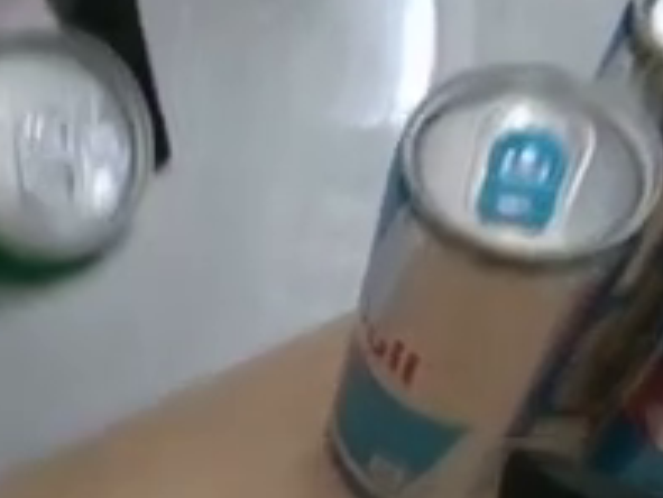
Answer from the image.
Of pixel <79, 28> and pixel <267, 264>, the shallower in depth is pixel <79, 28>.
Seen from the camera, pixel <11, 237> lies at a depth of 24.4 centimetres.
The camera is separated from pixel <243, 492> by 33.8 centimetres.
